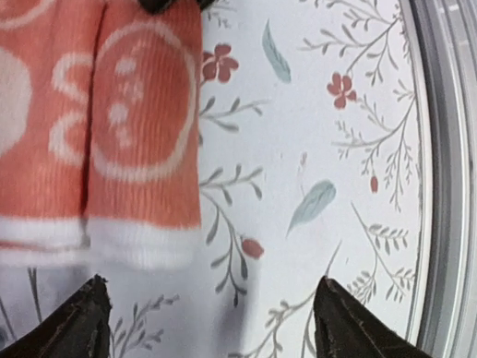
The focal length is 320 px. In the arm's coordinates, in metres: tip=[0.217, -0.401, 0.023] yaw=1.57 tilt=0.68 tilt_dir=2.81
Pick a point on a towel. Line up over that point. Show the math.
Towel: at (59, 90)
Going straight down, the gripper lands at: (199, 281)
Gap right in the picture ~ -0.049 m
Gap up in the picture ~ 0.065 m
Picture right, in the arm's axes = (cos(yaw), sin(yaw)) = (cos(1.57), sin(1.57)) = (0.001, 1.000)
Picture up, in the arm's axes = (-sin(yaw), cos(yaw)) = (-1.000, 0.001)
Move = gap right * picture right + gap up * picture up = -0.049 * (0.001, 1.000) + 0.065 * (-1.000, 0.001) = (-0.065, -0.049) m
Target = tip + move = (0.217, -0.401) + (-0.065, -0.049) = (0.152, -0.450) m
Length of the move = sqrt((-0.065)**2 + (-0.049)**2) = 0.081 m
Lined up already (within 0.02 m)? 0.081 >= 0.02, so no
